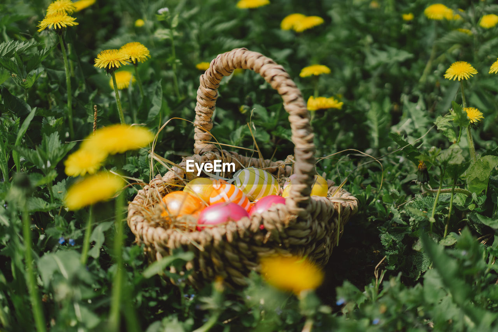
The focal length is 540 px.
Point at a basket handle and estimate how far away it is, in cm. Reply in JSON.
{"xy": [289, 105], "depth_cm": 55.1}
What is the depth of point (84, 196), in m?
0.54
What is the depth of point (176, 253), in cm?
54.0
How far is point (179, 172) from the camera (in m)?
0.70
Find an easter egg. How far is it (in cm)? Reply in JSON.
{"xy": [221, 214], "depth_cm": 59.0}
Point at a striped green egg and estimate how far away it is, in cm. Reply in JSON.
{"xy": [256, 183], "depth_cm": 69.3}
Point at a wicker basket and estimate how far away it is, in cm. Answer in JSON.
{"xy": [257, 230], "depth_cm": 55.2}
